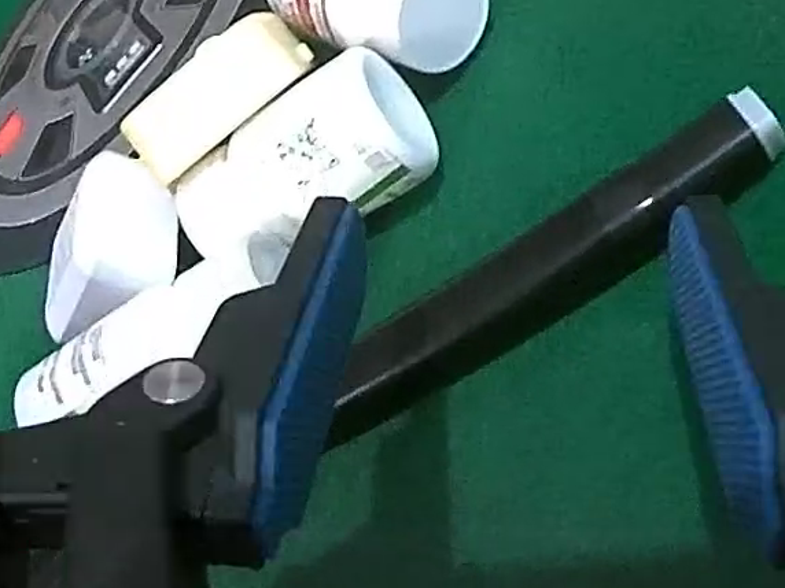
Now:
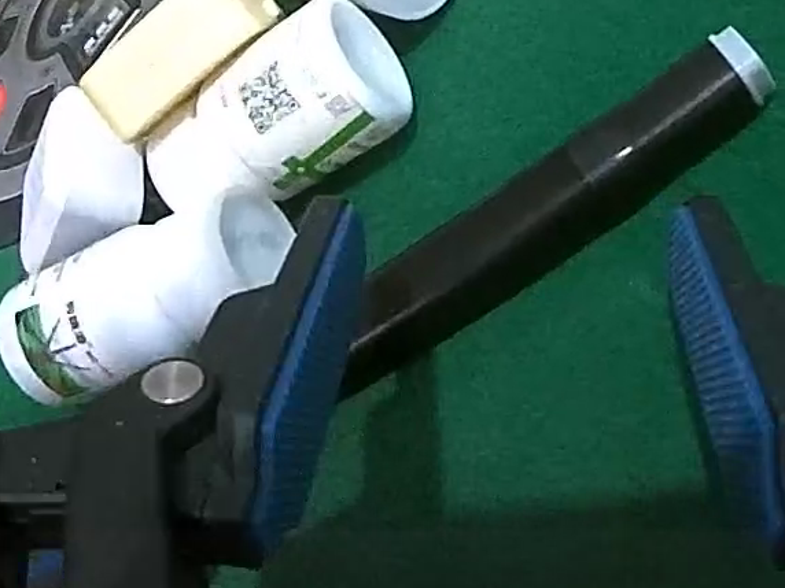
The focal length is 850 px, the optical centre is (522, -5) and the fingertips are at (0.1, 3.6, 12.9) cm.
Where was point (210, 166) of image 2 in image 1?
[240, 210]
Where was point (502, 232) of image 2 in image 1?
[522, 277]
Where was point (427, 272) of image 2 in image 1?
[447, 313]
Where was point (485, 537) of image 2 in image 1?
[492, 564]
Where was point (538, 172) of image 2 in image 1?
[560, 219]
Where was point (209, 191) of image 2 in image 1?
[238, 234]
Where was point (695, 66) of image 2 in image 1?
[713, 124]
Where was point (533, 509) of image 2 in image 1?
[539, 537]
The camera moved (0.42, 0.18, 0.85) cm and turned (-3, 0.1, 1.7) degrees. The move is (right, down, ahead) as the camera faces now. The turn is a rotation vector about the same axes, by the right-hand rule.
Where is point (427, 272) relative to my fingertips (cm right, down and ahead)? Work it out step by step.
Same point in image 1: (447, 313)
Lens distortion: significant, but it mostly cancels in the depth
Corrected for the turn = (447, 313) rotated by (3, -0.1, -1.7) degrees = (456, 265)
Disparity in x = 456 − 427 = 29 px
Pixels from centre = 456 − 522 = -66 px
Depth = (focal length × move right − pixels from centre × move ahead) ÷ disparity = (850 × 0.42 − (-66) × 0.85) ÷ 29 = (357 − (-56.1)) ÷ 29 = 413.1 ÷ 29 = 14.2 cm
Right of the camera ≈ -1.6 cm
Down from the camera ≈ 4.8 cm
From the fingertips = (right, down, depth) − fingertips = (-1.6, 4.8, 14.2) − (0.1, 3.6, 12.9) = (-1.7, 1.2, 1.3) cm
Is that point where the fingertips would close? maybe
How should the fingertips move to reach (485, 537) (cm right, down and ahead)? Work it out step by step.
Same point in image 1: (492, 564)
Lens distortion: too large to triangulate
Depth ≈ 12.3 cm
Right of the camera ≈ -0.6 cm
Down from the camera ≈ 9.2 cm
From the fingertips = (right, down, depth) − fingertips = (-0.6, 9.2, 12.3) − (0.1, 3.6, 12.9) = (-0.7, 5.6, -0.6) cm
Is that point where the fingertips would close? no
